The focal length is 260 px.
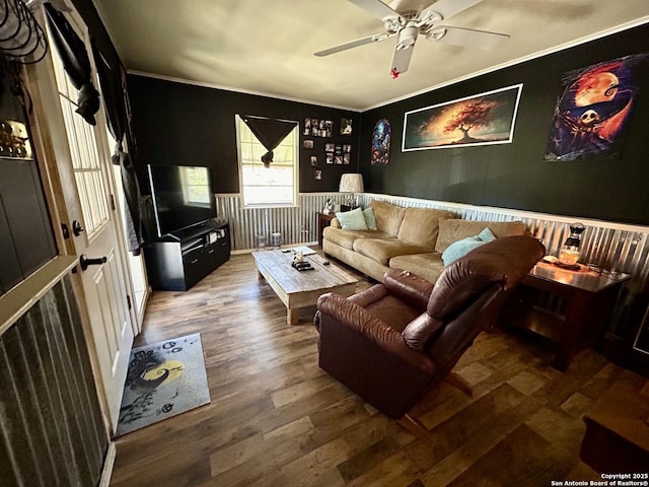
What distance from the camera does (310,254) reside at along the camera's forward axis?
126 inches

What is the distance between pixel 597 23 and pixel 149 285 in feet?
15.8

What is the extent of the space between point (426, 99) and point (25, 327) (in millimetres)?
4474

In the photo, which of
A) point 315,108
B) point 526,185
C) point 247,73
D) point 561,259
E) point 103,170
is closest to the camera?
point 103,170

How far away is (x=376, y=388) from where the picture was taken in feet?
4.91

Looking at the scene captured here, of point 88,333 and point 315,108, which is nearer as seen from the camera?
point 88,333

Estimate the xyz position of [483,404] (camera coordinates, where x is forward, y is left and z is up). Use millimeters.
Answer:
(1675, -1006, -1018)

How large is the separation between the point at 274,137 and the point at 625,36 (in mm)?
3952

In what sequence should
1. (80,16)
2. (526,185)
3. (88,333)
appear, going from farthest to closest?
(526,185), (80,16), (88,333)

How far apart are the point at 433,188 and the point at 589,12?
85.4 inches

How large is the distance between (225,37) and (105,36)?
1.01 metres

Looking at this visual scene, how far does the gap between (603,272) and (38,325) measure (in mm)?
3403

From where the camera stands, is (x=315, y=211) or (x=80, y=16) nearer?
(x=80, y=16)

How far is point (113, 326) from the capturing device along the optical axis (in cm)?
167

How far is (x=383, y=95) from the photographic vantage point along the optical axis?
4.15 m

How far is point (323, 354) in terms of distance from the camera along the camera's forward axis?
1.76m

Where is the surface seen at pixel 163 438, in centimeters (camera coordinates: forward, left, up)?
(141, 86, -104)

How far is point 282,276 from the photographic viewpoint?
2.60m

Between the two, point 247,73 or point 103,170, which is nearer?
point 103,170

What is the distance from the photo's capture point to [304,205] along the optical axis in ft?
16.3

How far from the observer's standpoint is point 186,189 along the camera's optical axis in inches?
129

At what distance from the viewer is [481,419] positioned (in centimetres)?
157

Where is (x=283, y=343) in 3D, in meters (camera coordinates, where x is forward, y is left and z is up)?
(2.22, 0.34, -0.84)
